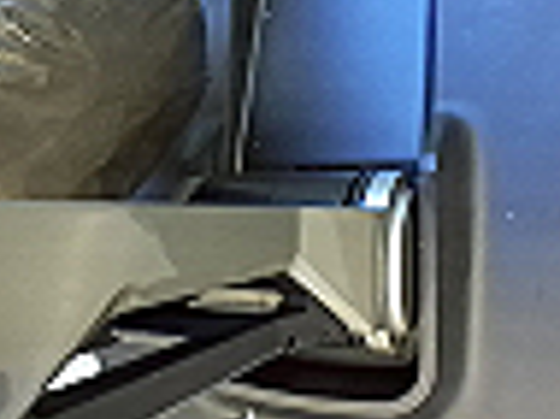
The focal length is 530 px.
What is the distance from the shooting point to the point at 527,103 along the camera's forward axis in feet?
1.187

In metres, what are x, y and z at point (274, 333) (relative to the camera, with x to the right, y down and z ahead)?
(-0.002, 0.060, 0.264)

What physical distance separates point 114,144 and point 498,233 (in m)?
0.260

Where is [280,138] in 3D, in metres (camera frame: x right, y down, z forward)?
(0.001, -0.065, 0.489)

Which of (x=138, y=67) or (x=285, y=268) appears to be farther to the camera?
(x=138, y=67)

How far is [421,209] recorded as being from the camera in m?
0.356

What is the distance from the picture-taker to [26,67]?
27.5cm

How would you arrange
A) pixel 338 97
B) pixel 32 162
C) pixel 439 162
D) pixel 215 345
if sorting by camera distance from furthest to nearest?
1. pixel 338 97
2. pixel 439 162
3. pixel 32 162
4. pixel 215 345

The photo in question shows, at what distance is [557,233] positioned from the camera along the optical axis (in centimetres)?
34.3

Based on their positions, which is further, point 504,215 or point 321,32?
point 321,32

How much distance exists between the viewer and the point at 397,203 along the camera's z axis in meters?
0.335

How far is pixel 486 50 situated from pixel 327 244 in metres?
0.214

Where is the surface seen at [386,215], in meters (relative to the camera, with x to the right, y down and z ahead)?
(0.066, 0.004, 0.323)

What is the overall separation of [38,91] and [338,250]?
174 millimetres

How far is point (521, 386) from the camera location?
1.134ft

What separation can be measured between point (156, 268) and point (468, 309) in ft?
0.814

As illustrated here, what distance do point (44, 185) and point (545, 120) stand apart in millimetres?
322

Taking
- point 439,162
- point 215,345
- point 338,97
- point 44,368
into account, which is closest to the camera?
point 44,368

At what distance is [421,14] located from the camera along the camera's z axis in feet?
1.461

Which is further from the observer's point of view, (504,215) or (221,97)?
(221,97)

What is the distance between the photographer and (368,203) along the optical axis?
329mm

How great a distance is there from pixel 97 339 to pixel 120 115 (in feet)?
0.516

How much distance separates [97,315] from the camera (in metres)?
0.172
